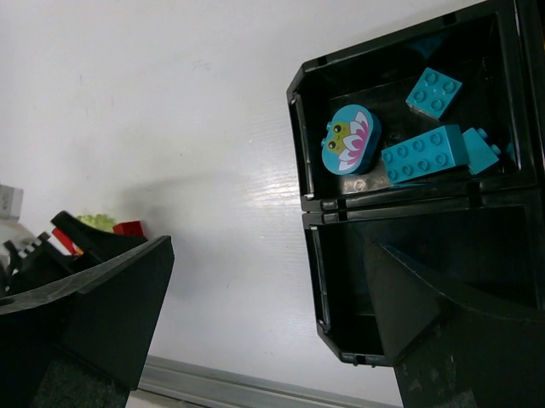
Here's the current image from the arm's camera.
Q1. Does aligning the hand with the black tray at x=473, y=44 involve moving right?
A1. Yep.

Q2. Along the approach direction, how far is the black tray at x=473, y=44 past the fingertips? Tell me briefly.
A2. Something like 16.3 cm.

